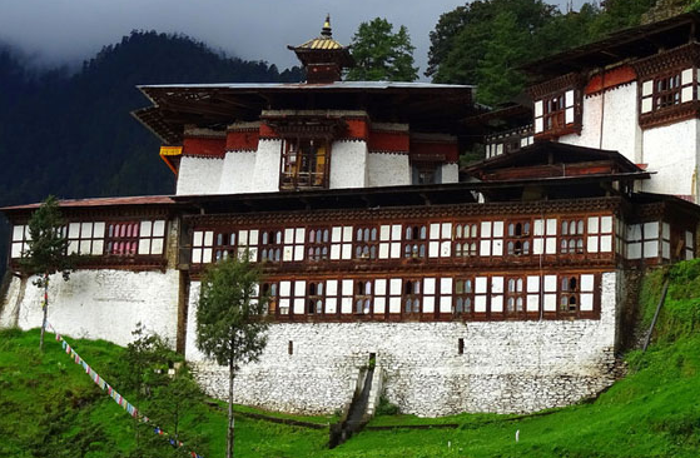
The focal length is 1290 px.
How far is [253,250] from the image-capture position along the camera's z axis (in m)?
64.2

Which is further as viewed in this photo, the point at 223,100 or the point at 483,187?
the point at 223,100

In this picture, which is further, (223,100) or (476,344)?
(223,100)

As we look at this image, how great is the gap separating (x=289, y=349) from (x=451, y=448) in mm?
15076

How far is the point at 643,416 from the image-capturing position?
1803 inches

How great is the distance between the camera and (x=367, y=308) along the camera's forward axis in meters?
60.8

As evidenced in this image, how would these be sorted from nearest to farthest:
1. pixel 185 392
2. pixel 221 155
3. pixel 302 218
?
1. pixel 185 392
2. pixel 302 218
3. pixel 221 155

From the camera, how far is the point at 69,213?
69776mm

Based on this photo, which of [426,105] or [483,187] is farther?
[426,105]

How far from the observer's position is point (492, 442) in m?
48.9

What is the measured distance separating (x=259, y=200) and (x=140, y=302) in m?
8.33

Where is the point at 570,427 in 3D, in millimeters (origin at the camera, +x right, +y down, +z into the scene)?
(8368, 7536, 48669)

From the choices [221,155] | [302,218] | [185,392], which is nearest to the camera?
[185,392]

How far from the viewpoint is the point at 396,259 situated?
6120 cm

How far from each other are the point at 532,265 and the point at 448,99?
16.4m

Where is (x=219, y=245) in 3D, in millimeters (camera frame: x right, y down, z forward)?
(-6563, 854, 65169)

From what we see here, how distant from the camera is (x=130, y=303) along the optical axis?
66.8m

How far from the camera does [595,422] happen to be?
47.9m

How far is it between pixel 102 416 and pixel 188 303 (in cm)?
926

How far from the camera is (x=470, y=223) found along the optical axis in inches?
2354

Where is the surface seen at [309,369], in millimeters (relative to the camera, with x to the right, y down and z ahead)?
(-1871, 6577, 60151)

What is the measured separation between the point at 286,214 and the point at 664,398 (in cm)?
2361

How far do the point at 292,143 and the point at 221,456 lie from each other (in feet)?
80.3
